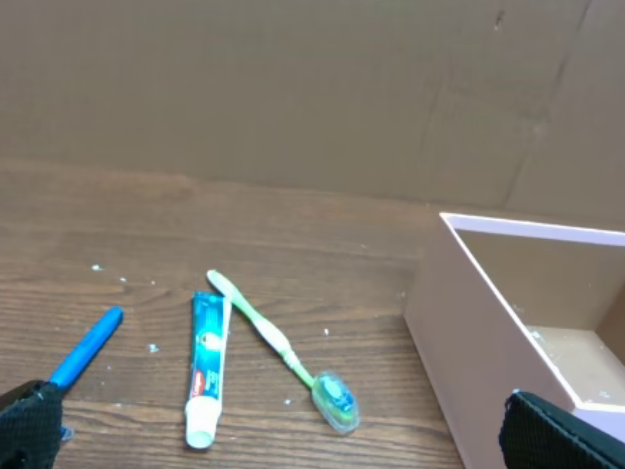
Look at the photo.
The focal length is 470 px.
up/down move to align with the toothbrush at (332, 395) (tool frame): 14.6 cm down
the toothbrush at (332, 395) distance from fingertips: 21.5 cm
